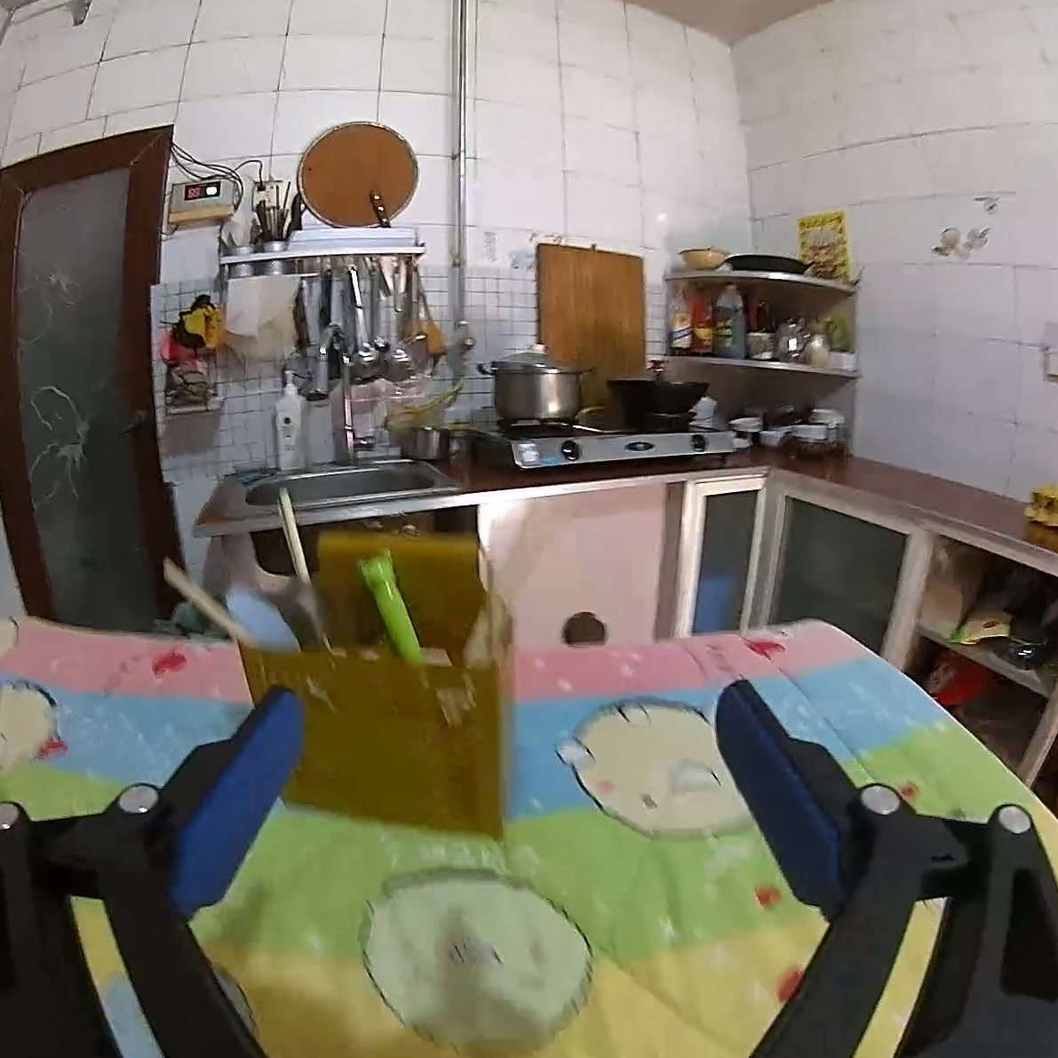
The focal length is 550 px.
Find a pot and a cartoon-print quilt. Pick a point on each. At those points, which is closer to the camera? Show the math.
Pot: at (536, 386), depth ≈ 137.9 cm
Cartoon-print quilt: at (616, 951), depth ≈ 21.3 cm
Depths: 21.3 < 137.9
Answer: cartoon-print quilt
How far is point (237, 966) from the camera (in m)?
0.19
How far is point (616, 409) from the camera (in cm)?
171.4
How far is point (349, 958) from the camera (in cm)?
20.7
